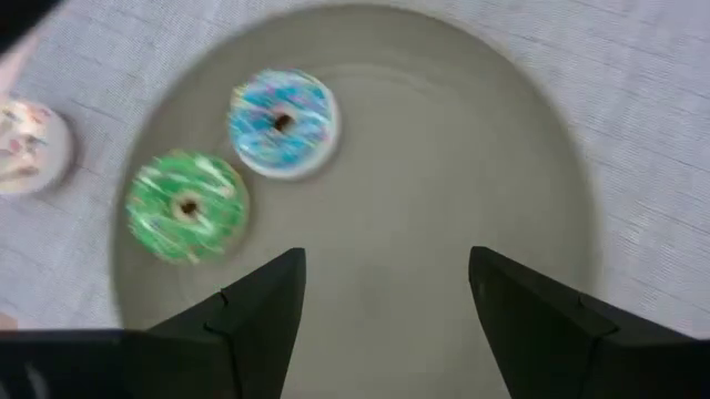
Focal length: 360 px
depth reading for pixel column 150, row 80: 7.4 inches
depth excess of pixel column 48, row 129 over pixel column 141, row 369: 5.4 inches
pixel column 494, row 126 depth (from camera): 6.1 inches
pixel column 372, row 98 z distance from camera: 6.6 inches
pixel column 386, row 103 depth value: 6.5 inches
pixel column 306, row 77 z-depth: 6.2 inches
